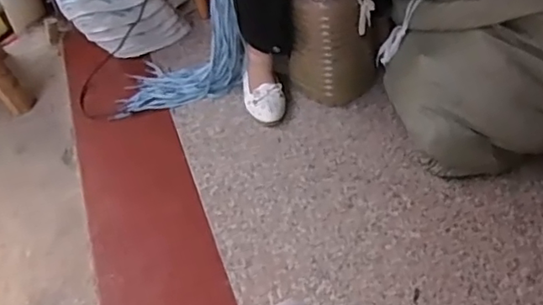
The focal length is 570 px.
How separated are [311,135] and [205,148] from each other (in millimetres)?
238

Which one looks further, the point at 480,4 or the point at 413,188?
the point at 413,188

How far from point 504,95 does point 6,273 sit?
1.02 metres

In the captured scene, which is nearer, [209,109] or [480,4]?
[480,4]

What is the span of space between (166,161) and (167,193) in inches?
3.66

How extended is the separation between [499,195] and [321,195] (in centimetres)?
37.2

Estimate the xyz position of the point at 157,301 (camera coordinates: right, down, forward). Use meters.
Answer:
(-0.190, 0.260, 1.111)

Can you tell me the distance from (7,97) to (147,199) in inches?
19.49

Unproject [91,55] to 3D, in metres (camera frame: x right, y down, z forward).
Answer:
(-0.454, -0.259, 1.609)

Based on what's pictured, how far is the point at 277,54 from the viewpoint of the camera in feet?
4.34

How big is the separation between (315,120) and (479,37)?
0.47m

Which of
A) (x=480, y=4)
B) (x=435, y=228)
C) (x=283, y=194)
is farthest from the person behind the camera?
(x=283, y=194)

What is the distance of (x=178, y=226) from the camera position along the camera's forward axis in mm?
1212

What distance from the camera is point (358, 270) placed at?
3.520ft

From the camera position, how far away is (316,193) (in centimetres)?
121.7

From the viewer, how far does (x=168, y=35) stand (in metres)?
1.63

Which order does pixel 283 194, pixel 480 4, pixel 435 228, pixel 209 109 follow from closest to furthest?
pixel 480 4
pixel 435 228
pixel 283 194
pixel 209 109

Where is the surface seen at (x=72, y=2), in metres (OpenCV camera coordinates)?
(-0.465, -0.369, 1.486)

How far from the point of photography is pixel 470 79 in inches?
41.80

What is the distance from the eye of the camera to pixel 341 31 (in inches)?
49.54

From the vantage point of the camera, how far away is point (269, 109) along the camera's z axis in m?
1.37

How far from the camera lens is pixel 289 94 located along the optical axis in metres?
1.44
